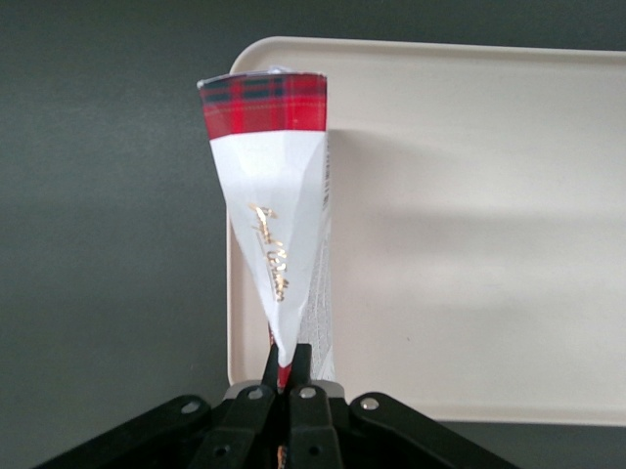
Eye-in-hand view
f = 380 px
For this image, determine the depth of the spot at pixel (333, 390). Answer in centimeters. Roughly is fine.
Approximately 14 cm.
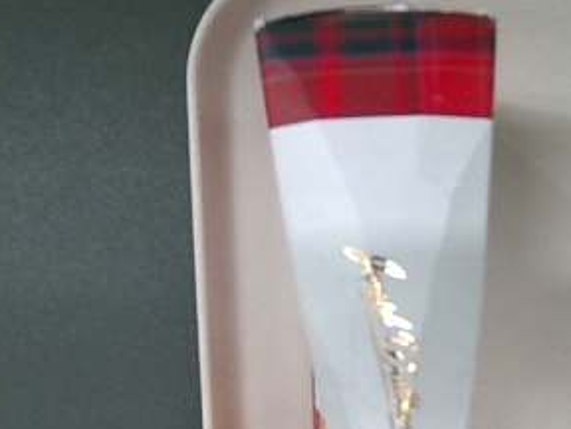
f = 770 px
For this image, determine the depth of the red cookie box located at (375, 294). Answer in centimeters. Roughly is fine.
Approximately 13 cm.
